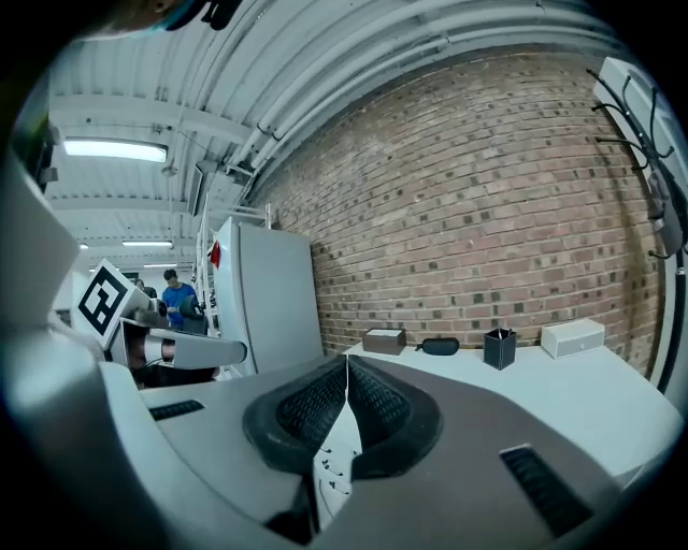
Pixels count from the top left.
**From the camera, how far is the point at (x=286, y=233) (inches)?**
38.6

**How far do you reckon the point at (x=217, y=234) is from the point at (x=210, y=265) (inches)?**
30.1

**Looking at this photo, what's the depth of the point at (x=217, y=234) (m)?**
0.831

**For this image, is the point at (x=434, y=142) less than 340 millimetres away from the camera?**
No

